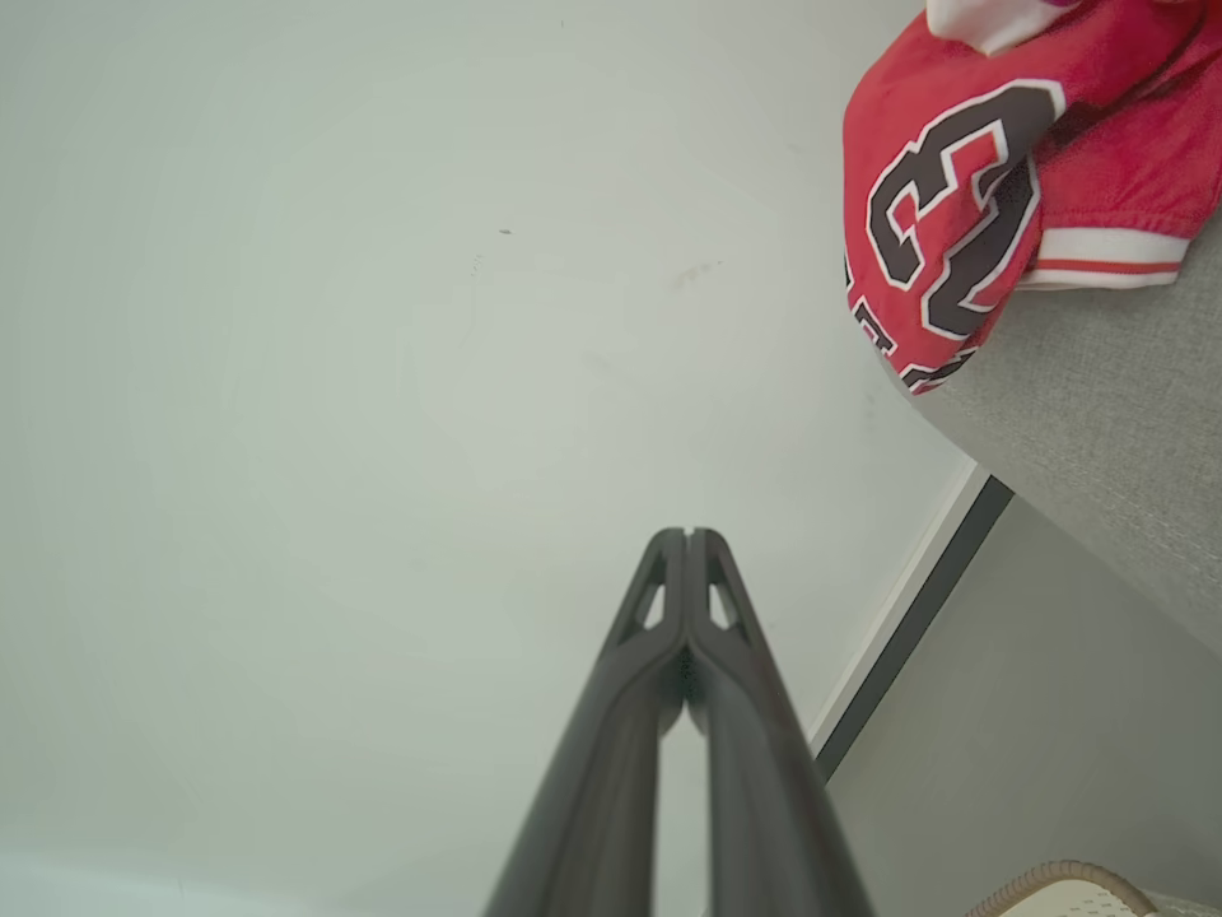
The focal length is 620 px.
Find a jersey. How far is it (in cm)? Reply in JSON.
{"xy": [1039, 154], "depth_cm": 19.5}
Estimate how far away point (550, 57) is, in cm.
48.1
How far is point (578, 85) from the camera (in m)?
0.491
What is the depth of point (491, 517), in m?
0.659
